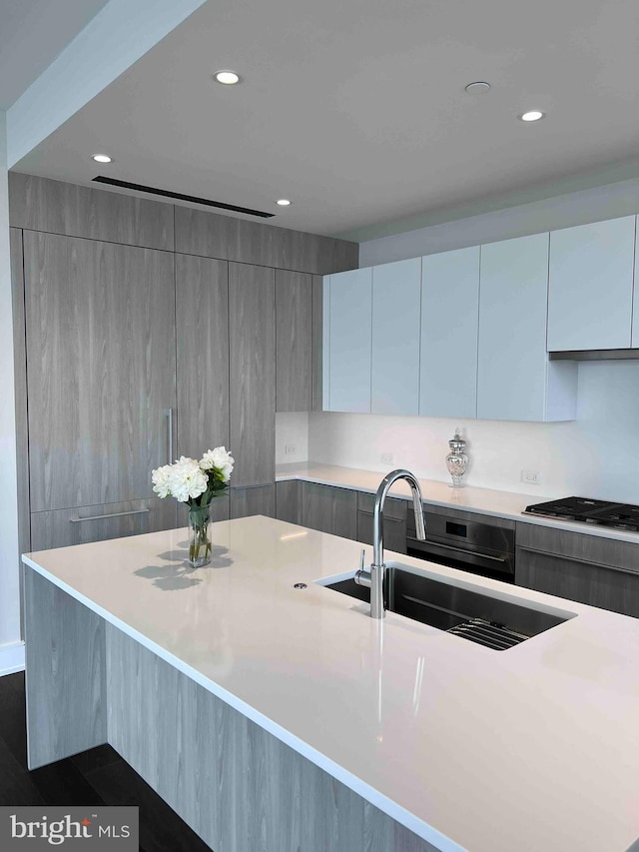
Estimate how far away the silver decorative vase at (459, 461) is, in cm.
410.9
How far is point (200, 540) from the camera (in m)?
2.223
